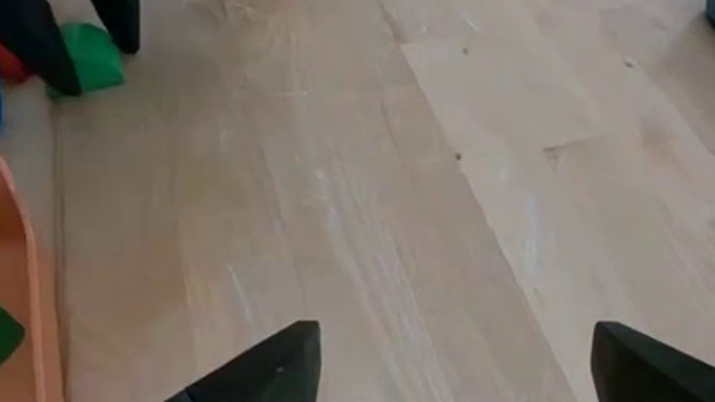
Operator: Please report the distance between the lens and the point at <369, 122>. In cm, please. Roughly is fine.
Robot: 30 centimeters.
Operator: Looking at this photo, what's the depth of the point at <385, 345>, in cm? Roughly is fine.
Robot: 23 centimeters.
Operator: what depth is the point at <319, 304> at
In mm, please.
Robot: 239 millimeters.
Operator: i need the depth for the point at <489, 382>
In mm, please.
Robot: 218 millimeters.
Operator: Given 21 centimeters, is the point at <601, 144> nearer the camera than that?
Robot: No.
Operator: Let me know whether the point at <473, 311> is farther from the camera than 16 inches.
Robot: No.
